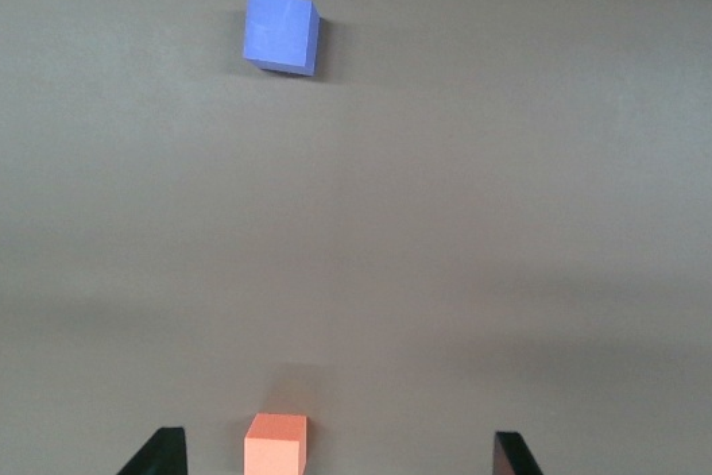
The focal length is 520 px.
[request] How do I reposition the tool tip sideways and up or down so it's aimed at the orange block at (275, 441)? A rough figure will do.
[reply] Left by 10 cm / down by 20 cm.
